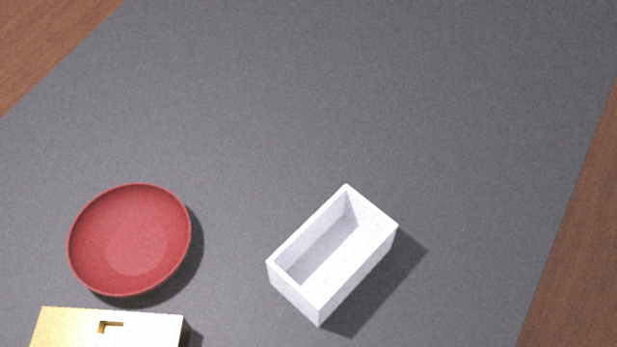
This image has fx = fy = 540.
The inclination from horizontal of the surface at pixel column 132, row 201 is 35°.
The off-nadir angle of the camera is 30°.
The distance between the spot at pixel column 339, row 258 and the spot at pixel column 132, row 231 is 31.3 cm.
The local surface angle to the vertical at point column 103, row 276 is 62°.
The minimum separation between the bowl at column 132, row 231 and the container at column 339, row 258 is 12.0 cm.
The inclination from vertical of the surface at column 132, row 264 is 90°.
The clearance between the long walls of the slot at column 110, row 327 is 1.8 cm.
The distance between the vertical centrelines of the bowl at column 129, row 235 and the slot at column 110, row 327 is 13.3 cm.
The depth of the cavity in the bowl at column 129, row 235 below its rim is 3.9 cm.
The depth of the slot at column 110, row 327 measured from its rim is 2.0 cm.
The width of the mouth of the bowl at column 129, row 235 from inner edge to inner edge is 16.9 cm.
